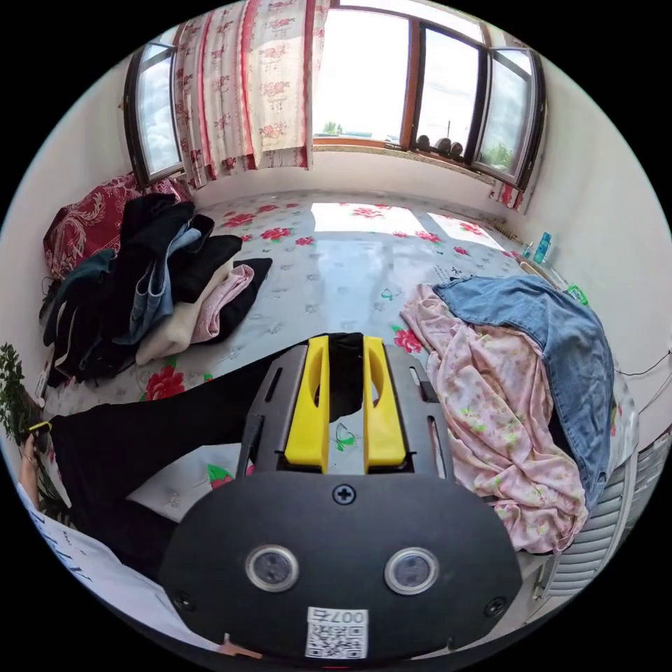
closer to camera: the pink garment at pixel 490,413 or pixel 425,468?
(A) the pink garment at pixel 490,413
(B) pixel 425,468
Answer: B
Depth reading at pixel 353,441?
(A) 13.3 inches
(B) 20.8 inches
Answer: A
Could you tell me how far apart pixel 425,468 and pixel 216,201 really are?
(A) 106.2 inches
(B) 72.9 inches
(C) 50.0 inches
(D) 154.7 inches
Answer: B
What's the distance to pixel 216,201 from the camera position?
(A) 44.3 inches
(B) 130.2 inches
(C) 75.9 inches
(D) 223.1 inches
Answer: A
